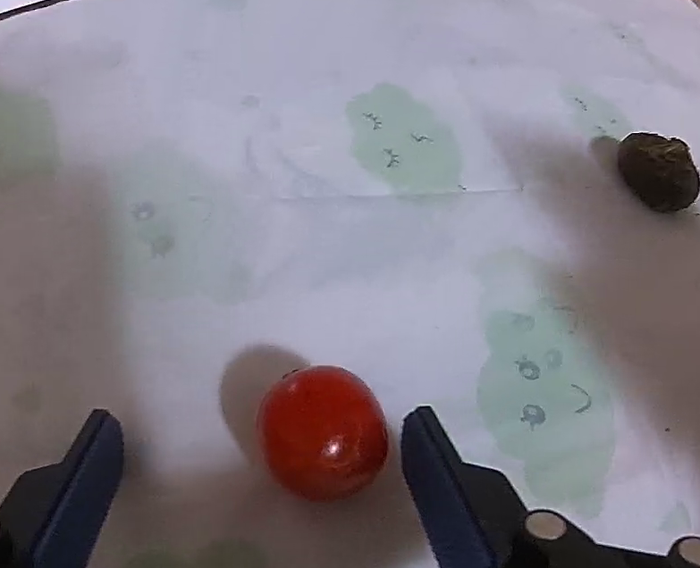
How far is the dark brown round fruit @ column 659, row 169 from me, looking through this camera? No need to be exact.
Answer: roughly 21 centimeters
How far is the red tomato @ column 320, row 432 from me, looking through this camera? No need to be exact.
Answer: roughly 11 centimeters
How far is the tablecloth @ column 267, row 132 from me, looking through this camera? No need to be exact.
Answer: roughly 19 centimeters
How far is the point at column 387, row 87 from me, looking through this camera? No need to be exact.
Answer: roughly 23 centimeters
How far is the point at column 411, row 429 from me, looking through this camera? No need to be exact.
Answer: roughly 11 centimeters
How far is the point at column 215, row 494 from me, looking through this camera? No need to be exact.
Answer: roughly 12 centimeters
